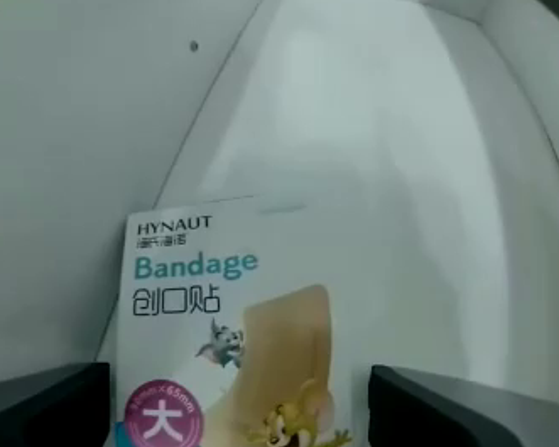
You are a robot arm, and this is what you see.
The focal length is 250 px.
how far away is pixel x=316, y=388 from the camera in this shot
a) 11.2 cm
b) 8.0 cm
b) 8.0 cm
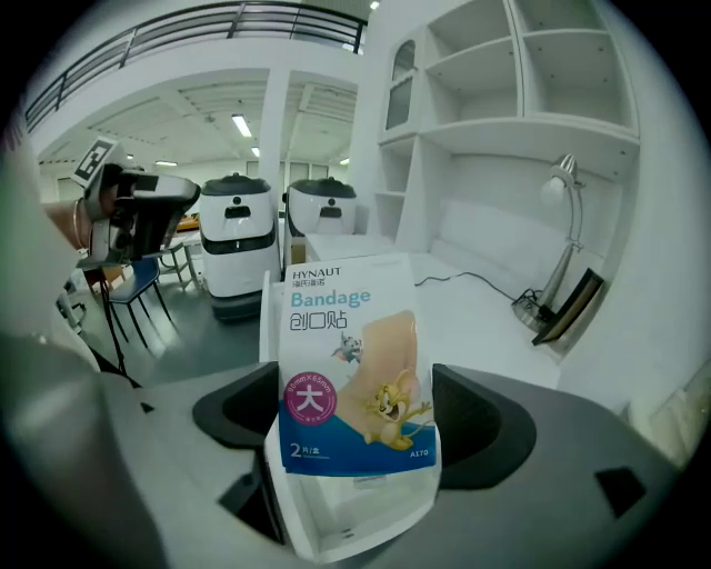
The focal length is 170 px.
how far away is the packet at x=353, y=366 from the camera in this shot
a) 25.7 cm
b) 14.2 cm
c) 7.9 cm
c) 7.9 cm
